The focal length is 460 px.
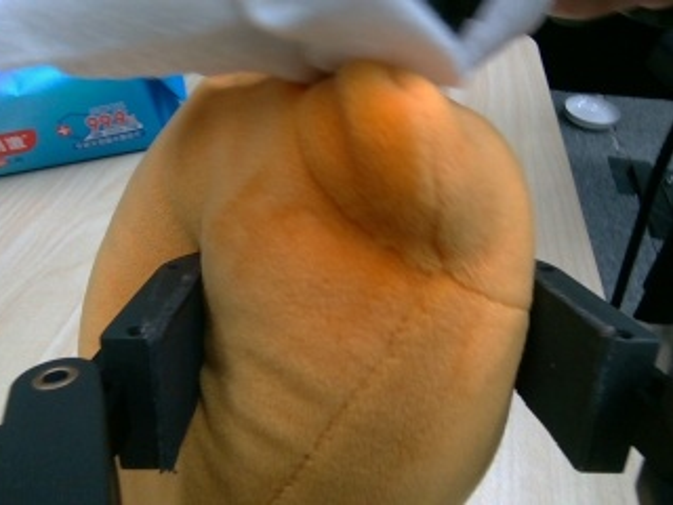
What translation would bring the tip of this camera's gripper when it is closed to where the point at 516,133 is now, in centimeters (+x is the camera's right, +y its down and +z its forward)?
(11.1, -8.4, 18.3)

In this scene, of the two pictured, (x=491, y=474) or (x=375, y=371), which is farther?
(x=491, y=474)

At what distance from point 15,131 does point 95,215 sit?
5.9cm

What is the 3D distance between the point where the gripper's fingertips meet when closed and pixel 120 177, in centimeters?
19.3

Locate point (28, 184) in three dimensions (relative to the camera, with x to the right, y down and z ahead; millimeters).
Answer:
(-172, -38, 245)

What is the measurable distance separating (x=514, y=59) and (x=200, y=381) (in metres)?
0.38

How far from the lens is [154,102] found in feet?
0.83

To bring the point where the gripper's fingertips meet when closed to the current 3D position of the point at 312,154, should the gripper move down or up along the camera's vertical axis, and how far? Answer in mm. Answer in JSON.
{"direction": "up", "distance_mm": 23}

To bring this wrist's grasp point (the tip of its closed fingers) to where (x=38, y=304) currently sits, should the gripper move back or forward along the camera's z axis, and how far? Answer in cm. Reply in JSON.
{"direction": "forward", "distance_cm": 7.9}

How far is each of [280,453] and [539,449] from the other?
0.418 feet

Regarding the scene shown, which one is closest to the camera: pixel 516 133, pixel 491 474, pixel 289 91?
pixel 289 91

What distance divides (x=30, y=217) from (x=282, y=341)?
219 mm

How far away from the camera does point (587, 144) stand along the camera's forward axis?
58.83 inches

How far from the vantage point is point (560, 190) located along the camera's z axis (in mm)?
262

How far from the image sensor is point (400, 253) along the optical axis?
6.9 centimetres

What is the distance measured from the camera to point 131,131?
0.832 feet

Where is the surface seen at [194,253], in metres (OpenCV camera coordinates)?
(-0.029, 0.000, 0.092)

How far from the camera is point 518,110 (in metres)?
0.32

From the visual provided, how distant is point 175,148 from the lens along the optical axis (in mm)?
89

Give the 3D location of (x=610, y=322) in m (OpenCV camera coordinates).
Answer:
(0.041, 0.011, 0.070)

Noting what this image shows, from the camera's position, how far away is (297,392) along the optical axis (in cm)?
7.0

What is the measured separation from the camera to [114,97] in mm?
237

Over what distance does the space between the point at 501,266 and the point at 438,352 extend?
17 mm

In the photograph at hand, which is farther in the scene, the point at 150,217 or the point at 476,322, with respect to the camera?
the point at 150,217

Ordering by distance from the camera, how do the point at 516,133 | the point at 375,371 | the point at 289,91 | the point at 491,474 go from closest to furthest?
the point at 375,371 → the point at 289,91 → the point at 491,474 → the point at 516,133

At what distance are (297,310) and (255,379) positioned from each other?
0.54 inches
